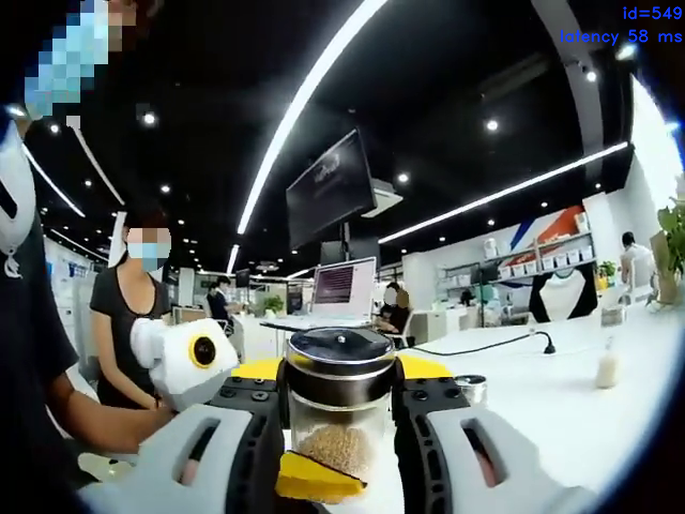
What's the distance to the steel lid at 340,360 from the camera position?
It's 0.08m away.
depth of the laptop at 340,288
It's 0.92m away.
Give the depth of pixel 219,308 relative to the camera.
The camera is 3.20m from pixel 219,308.
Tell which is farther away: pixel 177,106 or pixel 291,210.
Pixel 177,106 is farther.
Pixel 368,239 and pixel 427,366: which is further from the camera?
Pixel 368,239, by depth.
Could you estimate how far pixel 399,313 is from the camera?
Approximately 2.57m.
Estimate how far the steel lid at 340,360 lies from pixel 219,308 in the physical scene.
Straight line: 3.76m.
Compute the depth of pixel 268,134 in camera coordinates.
Somewhere near 2.42m.
